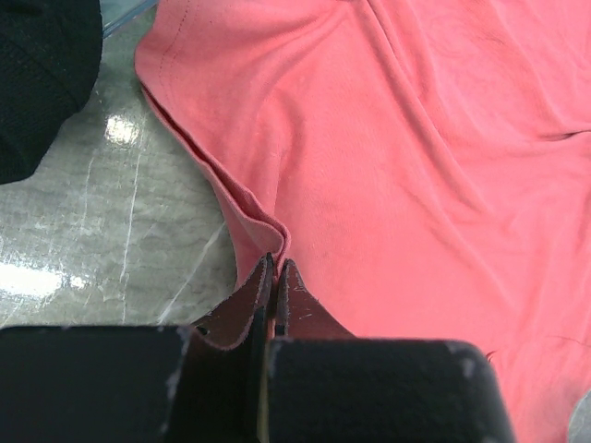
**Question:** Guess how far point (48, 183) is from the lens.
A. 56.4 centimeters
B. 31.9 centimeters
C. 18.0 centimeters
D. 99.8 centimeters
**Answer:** C. 18.0 centimeters

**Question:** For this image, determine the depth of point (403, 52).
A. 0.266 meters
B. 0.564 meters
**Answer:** A. 0.266 meters

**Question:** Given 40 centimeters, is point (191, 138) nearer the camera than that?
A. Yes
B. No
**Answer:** A. Yes

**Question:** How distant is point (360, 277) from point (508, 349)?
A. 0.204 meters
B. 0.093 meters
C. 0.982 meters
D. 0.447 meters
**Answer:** A. 0.204 meters

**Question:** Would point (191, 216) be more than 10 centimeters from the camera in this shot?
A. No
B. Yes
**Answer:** B. Yes

